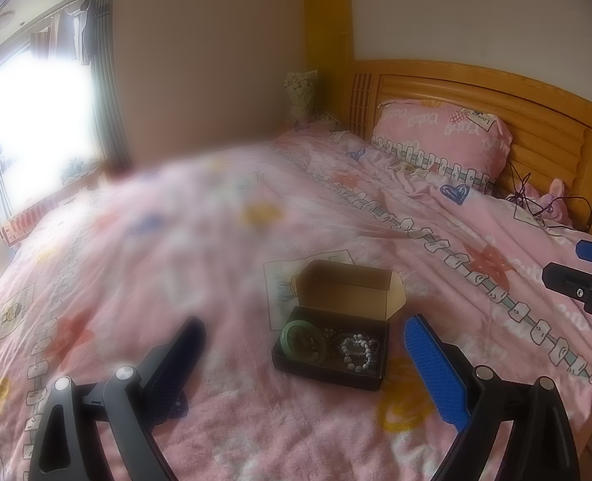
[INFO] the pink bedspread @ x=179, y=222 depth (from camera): 70.3 cm.
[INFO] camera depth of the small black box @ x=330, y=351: 35.2 cm.
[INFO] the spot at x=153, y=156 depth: 165.9 cm.
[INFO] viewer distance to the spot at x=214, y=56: 148.0 cm.
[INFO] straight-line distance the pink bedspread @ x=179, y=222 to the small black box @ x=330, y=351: 56.8 cm.
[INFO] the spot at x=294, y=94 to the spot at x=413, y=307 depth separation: 125.9 cm.
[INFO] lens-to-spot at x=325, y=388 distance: 30.4 cm.
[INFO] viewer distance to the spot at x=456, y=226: 60.6 cm.
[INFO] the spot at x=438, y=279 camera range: 45.4 cm.
